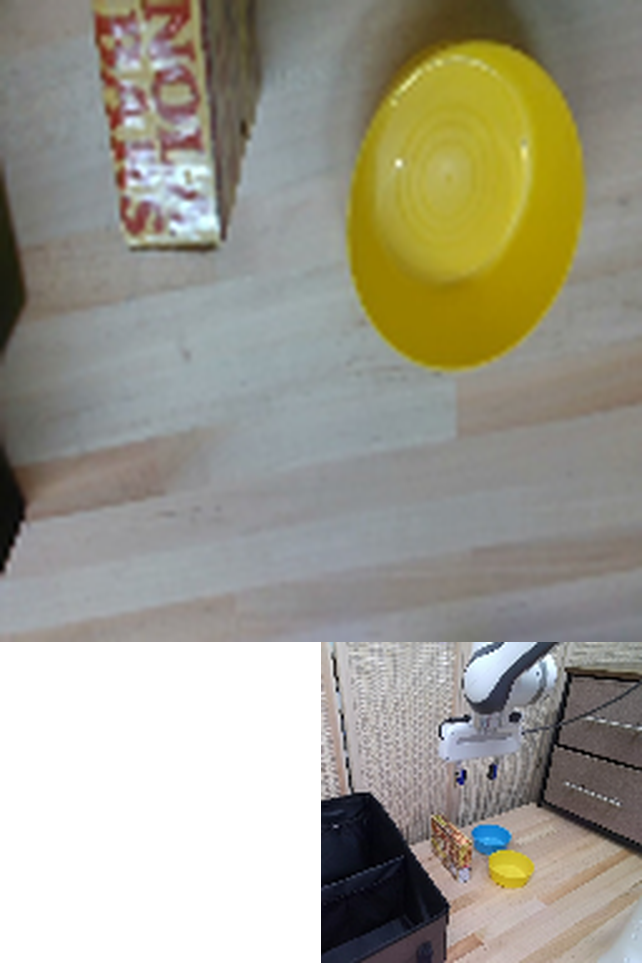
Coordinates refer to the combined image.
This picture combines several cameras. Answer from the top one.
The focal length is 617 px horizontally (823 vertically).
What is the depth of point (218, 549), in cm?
39.8
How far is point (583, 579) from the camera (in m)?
0.409
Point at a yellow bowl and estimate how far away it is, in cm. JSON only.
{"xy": [469, 198], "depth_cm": 32.0}
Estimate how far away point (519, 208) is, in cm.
32.1
